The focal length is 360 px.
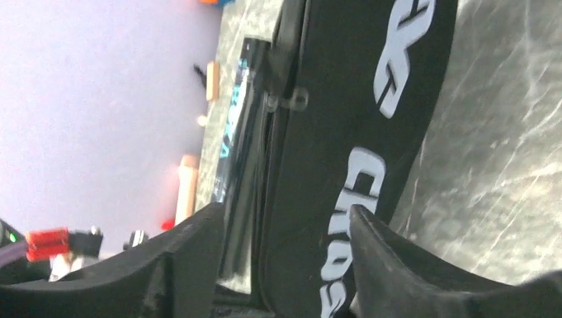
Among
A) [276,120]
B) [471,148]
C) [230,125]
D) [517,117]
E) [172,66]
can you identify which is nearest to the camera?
[276,120]

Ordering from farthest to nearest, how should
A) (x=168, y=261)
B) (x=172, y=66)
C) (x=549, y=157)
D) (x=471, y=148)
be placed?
1. (x=172, y=66)
2. (x=471, y=148)
3. (x=549, y=157)
4. (x=168, y=261)

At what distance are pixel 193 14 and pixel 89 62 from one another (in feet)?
0.758

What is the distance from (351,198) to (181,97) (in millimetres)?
589

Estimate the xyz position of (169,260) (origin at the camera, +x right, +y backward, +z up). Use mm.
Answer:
(-27, -88, -25)

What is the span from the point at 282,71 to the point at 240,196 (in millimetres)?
398

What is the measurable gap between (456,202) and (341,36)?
0.216 metres

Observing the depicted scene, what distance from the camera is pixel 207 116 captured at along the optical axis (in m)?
0.771

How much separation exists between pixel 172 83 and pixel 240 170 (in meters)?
0.303

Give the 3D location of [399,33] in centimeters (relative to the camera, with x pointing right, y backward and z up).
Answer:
(8.2, -24.5, 8.7)

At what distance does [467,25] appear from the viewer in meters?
0.345

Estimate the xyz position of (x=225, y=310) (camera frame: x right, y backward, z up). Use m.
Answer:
(-0.044, -0.285, -0.121)

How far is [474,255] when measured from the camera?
0.320 meters

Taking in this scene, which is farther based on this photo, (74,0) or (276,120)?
(74,0)

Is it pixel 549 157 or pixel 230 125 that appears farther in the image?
pixel 230 125

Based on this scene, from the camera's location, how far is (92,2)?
0.654m

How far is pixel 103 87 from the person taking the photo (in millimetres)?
685

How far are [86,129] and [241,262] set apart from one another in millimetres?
379

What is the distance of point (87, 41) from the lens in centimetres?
65.9

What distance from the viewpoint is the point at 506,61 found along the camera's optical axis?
1.028 ft

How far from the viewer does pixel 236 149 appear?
0.565m

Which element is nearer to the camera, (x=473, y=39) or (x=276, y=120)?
(x=276, y=120)

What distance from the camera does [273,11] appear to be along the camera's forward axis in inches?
23.92
